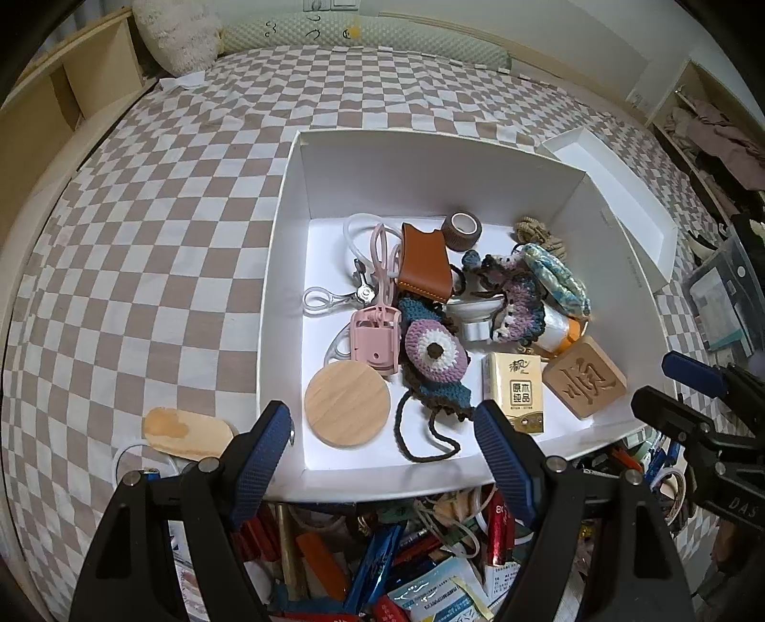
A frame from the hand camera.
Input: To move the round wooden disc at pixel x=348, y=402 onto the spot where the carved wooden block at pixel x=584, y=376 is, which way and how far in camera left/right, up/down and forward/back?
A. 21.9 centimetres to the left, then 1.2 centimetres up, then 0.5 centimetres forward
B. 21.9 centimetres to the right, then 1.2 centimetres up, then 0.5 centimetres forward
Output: B.
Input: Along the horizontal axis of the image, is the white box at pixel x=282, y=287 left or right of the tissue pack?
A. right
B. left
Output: B.
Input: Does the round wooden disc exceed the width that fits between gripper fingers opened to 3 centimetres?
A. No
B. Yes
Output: B.
